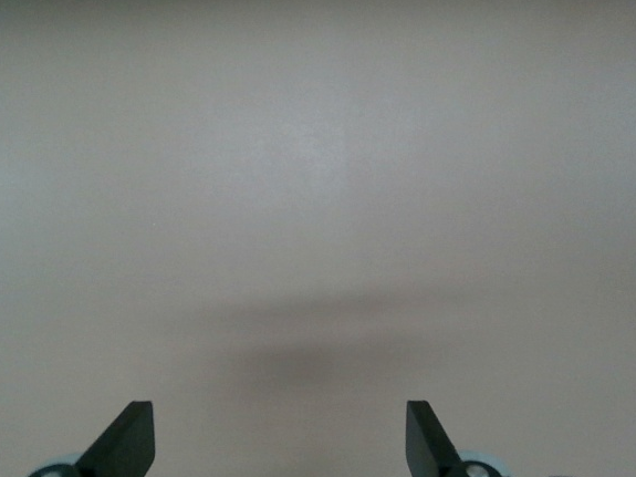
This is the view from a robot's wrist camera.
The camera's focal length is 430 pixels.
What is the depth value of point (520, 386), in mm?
around 558 mm
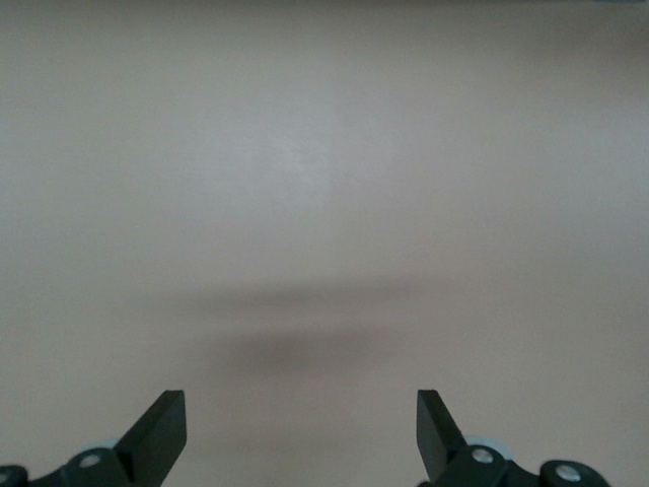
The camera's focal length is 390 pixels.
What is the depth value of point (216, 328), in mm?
around 517 mm
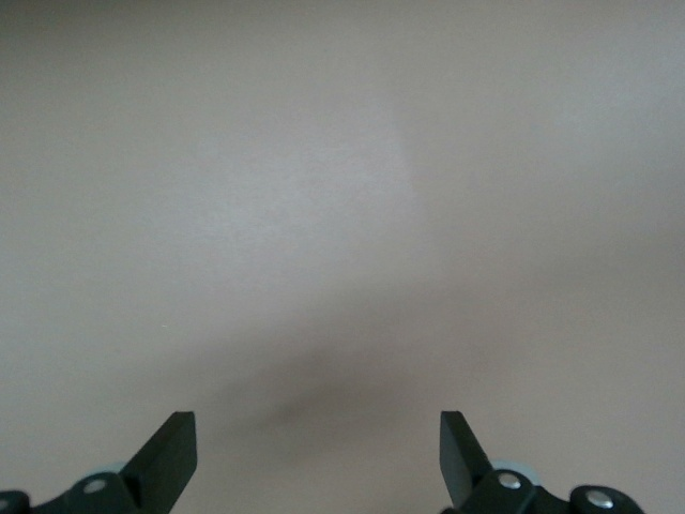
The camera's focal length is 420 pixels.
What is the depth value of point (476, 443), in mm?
around 127 mm
